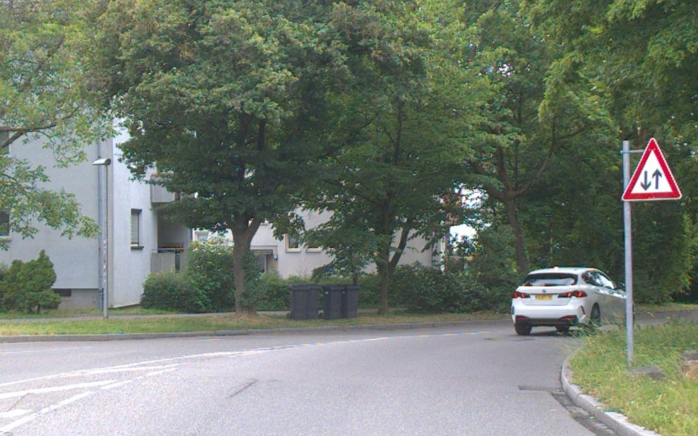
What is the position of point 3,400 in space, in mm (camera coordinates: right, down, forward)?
(-3309, 1663, 10127)

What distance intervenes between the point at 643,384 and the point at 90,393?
5.63 meters

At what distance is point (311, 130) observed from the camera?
1112 inches

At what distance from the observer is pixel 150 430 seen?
29.0 feet

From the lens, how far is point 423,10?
1138 inches

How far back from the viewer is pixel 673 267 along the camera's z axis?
4398cm

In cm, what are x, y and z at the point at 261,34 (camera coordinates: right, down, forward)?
(-192, -383, 2357)

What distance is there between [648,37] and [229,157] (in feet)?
36.8

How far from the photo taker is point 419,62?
25965 mm

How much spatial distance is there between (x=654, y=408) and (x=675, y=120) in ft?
20.9

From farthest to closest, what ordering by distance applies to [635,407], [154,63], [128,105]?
[128,105]
[154,63]
[635,407]

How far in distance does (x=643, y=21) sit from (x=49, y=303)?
21.5 metres

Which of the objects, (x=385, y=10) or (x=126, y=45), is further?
(x=385, y=10)

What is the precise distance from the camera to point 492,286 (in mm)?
34798

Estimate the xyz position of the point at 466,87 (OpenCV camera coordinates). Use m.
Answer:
(3.37, -3.60, 31.70)

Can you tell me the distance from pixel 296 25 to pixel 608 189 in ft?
72.8

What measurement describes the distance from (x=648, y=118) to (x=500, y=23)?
1694 centimetres

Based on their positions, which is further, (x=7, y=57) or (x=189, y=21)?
(x=7, y=57)

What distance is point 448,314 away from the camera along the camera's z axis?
32900mm

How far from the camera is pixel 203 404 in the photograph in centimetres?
1044

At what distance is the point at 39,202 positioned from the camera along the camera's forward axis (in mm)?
30547

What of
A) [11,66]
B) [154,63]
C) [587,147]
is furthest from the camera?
[587,147]
